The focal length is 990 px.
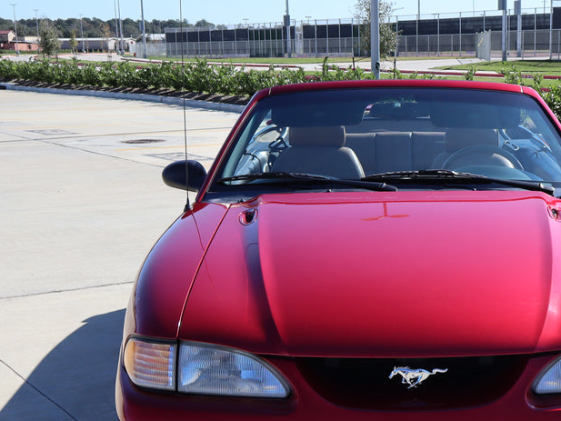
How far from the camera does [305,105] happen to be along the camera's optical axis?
462cm

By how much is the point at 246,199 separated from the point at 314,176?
31cm

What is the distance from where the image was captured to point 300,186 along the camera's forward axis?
4.10m

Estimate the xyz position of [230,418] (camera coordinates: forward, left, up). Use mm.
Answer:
(2766, 139, -576)

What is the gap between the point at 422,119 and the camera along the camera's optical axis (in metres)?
4.54

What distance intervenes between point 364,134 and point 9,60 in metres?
50.8

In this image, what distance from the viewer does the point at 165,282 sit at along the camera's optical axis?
3.26 meters

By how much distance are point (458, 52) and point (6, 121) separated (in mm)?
50269

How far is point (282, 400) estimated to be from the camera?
2.76 metres

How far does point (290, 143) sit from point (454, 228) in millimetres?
1294

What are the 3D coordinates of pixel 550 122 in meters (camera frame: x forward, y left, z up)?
(4.52, -1.24, 0.41)

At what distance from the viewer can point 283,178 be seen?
4.18 meters

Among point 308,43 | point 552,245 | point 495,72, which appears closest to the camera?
point 552,245

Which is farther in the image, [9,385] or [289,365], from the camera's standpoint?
[9,385]

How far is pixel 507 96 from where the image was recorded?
4.66 meters

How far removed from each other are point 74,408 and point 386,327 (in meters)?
2.39

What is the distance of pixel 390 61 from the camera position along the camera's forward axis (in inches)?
2407

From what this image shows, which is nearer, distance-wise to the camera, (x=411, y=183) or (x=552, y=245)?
(x=552, y=245)

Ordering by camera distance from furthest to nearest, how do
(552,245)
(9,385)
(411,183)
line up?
(9,385) → (411,183) → (552,245)

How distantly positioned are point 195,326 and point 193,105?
25.7m

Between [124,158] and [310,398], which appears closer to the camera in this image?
[310,398]

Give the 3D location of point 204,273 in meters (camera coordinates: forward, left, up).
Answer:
(3.24, 0.24, -0.20)

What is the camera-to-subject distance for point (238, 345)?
2847 millimetres
